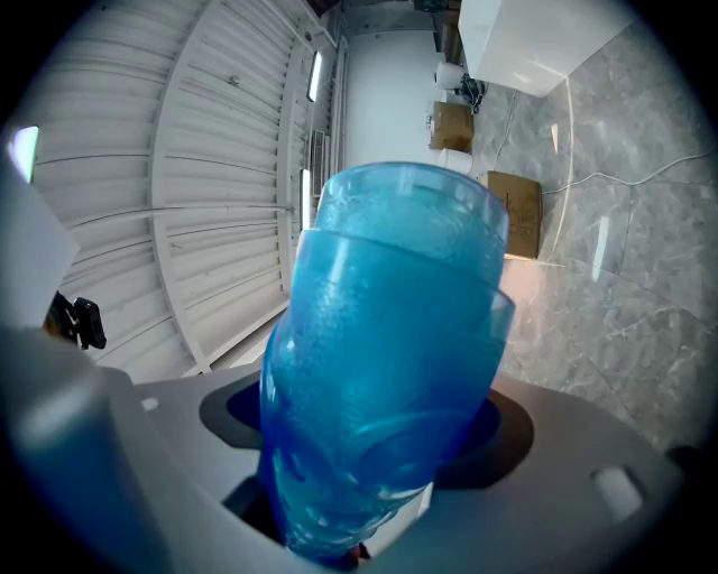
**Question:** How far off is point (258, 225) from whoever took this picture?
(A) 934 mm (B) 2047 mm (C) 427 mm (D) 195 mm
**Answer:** B

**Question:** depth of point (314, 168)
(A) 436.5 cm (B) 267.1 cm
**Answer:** B

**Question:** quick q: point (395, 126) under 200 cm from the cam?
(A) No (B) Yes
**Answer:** A

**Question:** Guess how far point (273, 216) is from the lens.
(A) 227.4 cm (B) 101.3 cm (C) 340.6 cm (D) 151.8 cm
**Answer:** A

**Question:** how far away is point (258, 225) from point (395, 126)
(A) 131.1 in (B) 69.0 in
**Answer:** A

